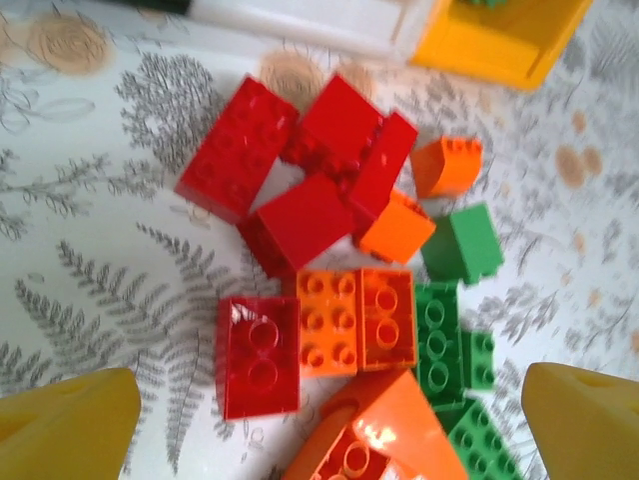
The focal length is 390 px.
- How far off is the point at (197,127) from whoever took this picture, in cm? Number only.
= 18.7
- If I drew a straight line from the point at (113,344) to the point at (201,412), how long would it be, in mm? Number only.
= 46
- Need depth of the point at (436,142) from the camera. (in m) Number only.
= 0.226
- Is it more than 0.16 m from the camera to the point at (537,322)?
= yes
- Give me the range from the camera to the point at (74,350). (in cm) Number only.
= 14.8
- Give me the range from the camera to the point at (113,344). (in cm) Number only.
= 15.5
